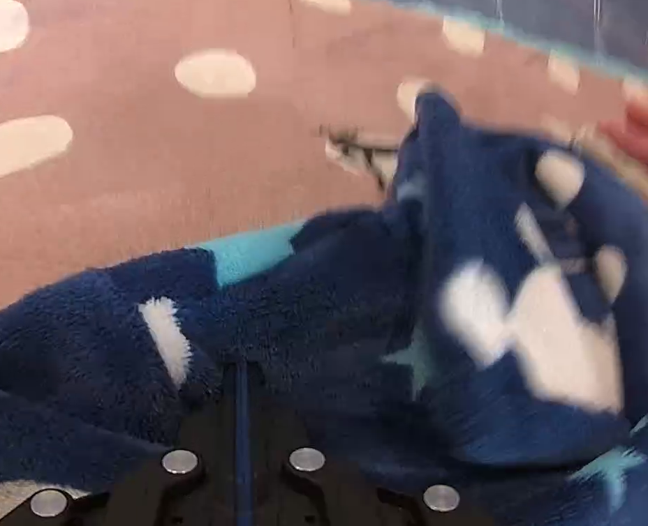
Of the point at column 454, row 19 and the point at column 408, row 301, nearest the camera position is the point at column 408, row 301.
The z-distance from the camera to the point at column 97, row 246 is 13.8 cm.
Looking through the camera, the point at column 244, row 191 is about 17.9 cm away.
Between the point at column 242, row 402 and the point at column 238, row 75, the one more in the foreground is the point at column 242, row 402.
